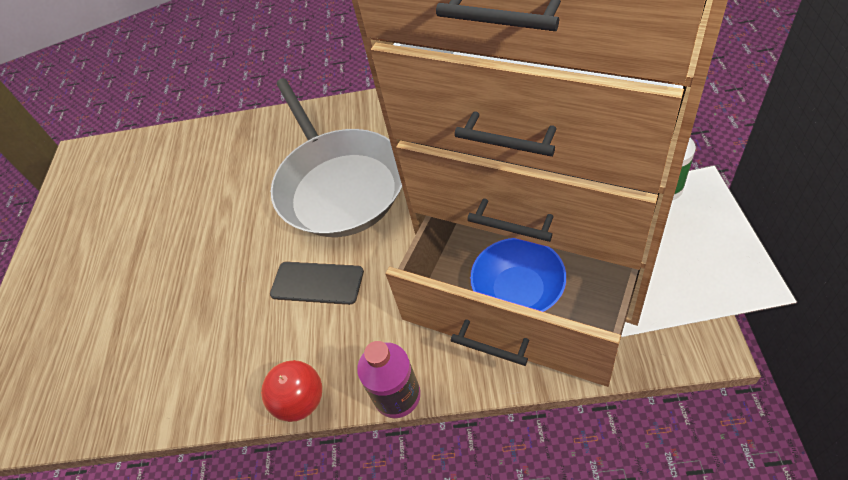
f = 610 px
Is the bottle seen at column 389, row 379 at a shallower depth than the bowl seen at column 520, row 273? Yes or no? Yes.
Which of these two is further from the camera: the spot at column 712, row 91, the pan seen at column 334, row 178? Use a full sentence. Depth comparison of the spot at column 712, row 91 and the pan seen at column 334, row 178: the farther is the spot at column 712, row 91.
Measured from the camera, is the phone seen at column 317, row 283 farther than the spot at column 375, row 394? Yes or no? Yes.
how far away is the spot at column 446, row 376 from the camera in this shot
[millimeters] Use a full sentence. Measured from the camera, the spot at column 446, row 376 is 856 millimetres away.
Need the camera-distance difference: the spot at column 830, row 134 minus the spot at column 133, row 386. [millimeters] Use a full sentence. Depth-wise, the spot at column 830, row 134 exceeds the spot at column 133, row 386 by 218 millimetres.
The bowl seen at column 520, row 273 from the phone seen at column 317, row 283, distance? [millimeters] Reply in plain English. Straight-line distance, the bowl seen at column 520, row 273 to the phone seen at column 317, row 283: 322 millimetres.
